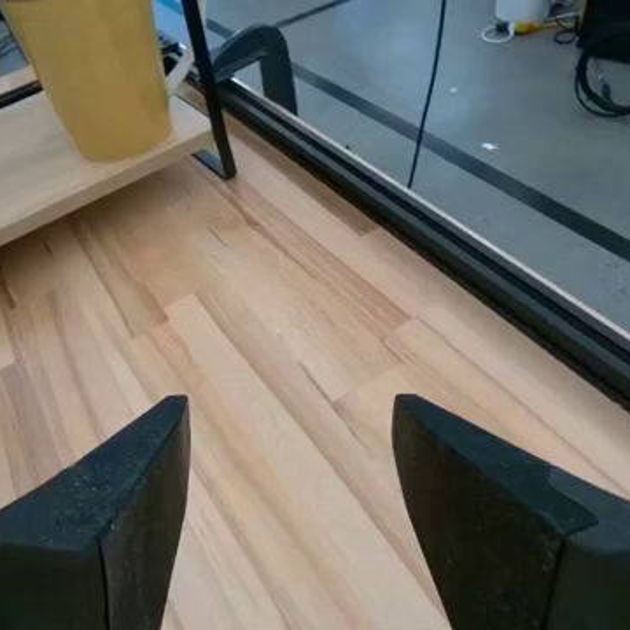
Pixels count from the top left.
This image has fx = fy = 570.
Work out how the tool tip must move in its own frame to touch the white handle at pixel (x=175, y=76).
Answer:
6.3 cm to the left, 7.6 cm up and 37.3 cm forward.
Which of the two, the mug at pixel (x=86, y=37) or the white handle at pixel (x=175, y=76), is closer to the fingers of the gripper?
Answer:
The mug.
